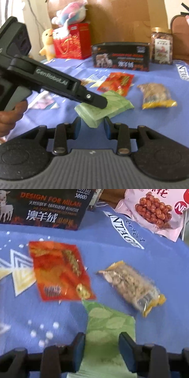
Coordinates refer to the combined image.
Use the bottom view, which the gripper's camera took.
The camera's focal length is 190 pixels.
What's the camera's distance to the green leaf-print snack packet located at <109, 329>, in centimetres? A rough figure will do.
Close to 17 centimetres.
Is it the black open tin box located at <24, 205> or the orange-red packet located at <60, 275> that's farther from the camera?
Probably the black open tin box.
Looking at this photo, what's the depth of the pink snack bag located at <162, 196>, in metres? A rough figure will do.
Roughly 0.46 metres.
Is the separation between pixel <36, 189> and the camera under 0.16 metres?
no
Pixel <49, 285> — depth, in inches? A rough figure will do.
I'd say 8 inches.
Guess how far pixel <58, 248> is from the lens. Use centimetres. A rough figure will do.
I'd estimate 24 centimetres.
